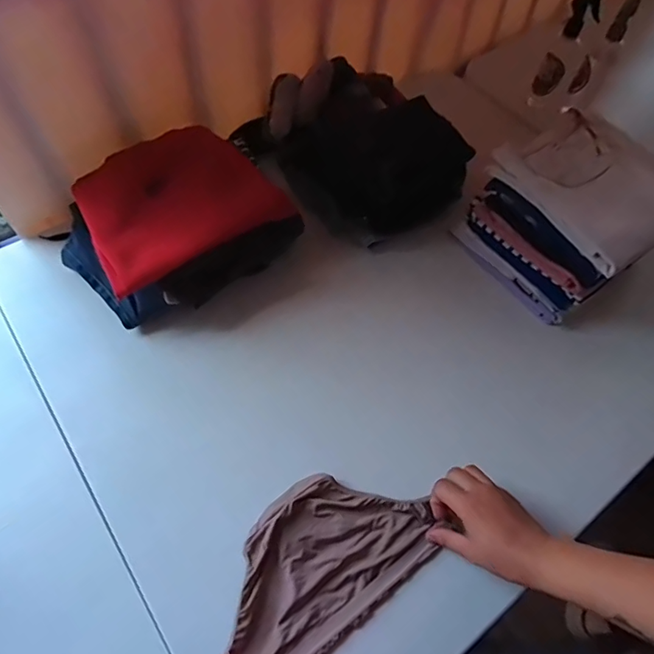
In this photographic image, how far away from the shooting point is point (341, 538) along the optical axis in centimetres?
51.9

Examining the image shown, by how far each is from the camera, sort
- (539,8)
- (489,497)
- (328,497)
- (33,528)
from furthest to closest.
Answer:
(539,8) → (33,528) → (328,497) → (489,497)

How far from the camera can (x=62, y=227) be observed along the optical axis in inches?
27.86

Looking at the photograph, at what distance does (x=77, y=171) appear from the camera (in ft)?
2.199

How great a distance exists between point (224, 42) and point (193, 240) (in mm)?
302

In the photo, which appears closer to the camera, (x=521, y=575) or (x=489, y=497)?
(x=521, y=575)

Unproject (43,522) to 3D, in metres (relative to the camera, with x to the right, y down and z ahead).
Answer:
(-0.361, 0.248, 0.605)

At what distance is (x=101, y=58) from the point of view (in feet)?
1.926

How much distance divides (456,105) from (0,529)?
1.060m

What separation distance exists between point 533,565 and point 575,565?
3.6cm

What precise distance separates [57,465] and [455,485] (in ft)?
1.730

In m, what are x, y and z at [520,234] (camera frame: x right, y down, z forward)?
(0.266, -0.126, 0.652)

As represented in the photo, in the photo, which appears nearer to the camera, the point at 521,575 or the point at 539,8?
the point at 521,575

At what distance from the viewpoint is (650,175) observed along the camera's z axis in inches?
25.00

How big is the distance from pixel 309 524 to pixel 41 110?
595mm

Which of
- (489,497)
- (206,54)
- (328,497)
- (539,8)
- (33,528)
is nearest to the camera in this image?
(489,497)

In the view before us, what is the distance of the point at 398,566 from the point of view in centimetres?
51.2

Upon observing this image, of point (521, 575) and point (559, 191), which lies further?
point (559, 191)

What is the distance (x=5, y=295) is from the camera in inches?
25.45

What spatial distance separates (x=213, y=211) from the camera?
0.619 metres

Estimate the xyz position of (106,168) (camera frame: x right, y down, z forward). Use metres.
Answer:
(-0.291, -0.209, 0.630)

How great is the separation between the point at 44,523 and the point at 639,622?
646 millimetres

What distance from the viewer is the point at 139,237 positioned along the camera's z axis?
0.592m
